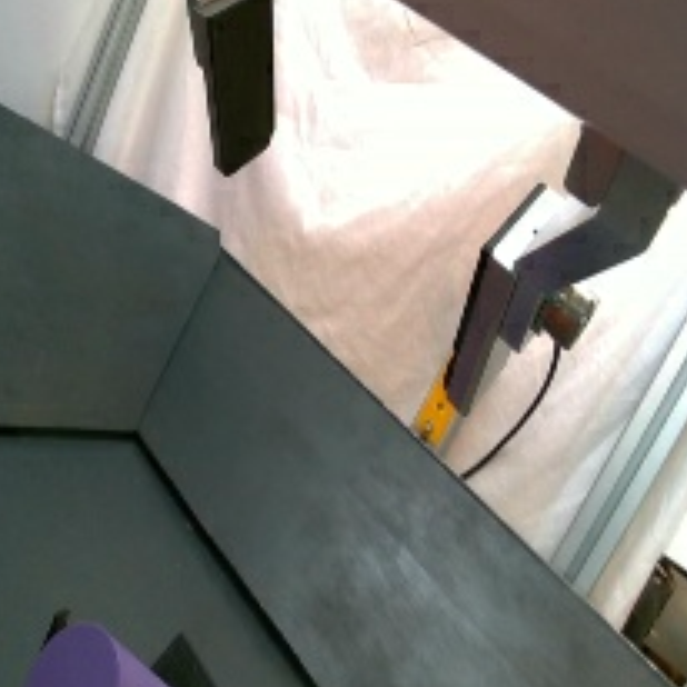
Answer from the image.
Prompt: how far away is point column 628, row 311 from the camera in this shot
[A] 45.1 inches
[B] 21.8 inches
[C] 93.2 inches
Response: [B]

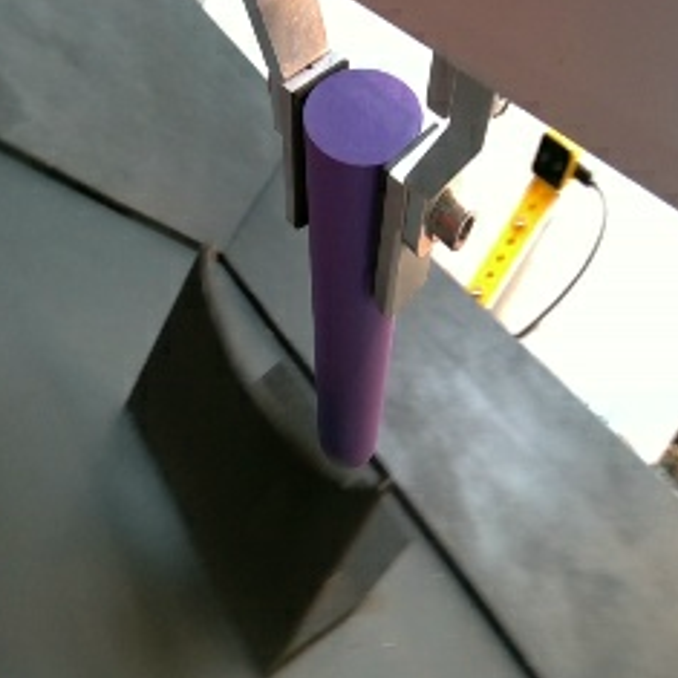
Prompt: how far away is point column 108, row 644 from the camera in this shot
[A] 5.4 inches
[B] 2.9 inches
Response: [A]

